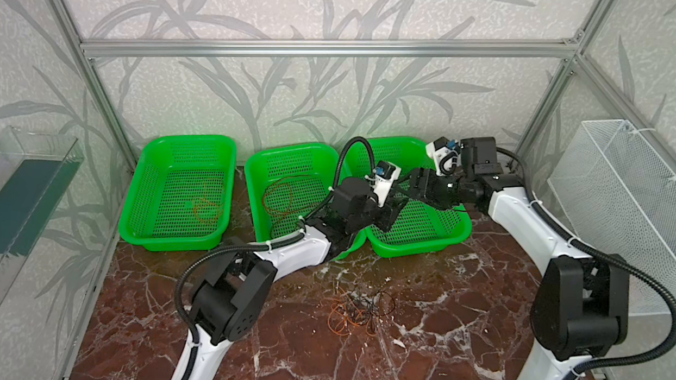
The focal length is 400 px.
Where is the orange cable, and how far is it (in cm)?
(204, 207), 112.8 cm
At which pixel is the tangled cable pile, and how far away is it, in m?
(351, 306), 0.930 m
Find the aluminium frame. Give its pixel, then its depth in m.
(578, 46), 0.955 m
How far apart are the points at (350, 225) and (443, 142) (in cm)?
28.0
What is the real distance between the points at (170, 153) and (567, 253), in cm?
102.5
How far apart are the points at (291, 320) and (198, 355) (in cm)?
35.9
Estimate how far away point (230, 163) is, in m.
1.12
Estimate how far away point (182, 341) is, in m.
0.89
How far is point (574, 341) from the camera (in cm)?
50.7
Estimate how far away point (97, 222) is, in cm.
108.0
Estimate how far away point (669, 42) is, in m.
0.75
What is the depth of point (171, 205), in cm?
112.9
